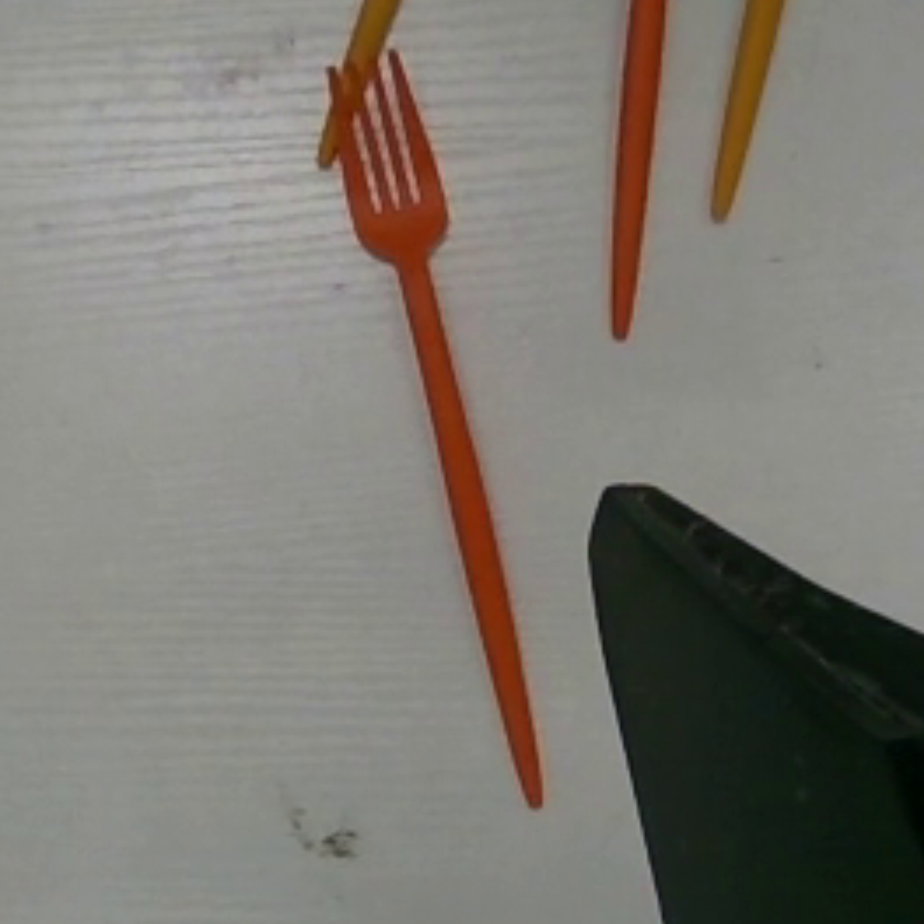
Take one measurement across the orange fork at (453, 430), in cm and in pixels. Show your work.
Actual size ~ 16.8 cm
Opposite edges: (366, 81), (541, 781)
Size in pixels = sqrt((541 - 366)**2 + (781 - 81)**2) = 722 px
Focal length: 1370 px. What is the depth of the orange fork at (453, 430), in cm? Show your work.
Depth = focal length * actual size / size in pixels = 1370 * 16.8 / 722 = 31.9 cm
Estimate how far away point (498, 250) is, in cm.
32.5
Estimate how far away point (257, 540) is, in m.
0.324
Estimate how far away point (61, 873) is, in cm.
32.2
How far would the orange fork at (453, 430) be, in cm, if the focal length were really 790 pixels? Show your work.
Depth = focal length * actual size / size in pixels = 790 * 16.8 / 722 = 18.4 cm
